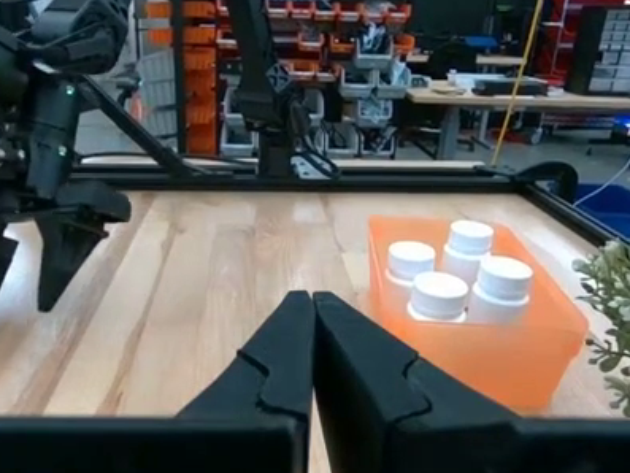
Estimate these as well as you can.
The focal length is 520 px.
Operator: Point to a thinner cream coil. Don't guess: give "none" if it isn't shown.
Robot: none
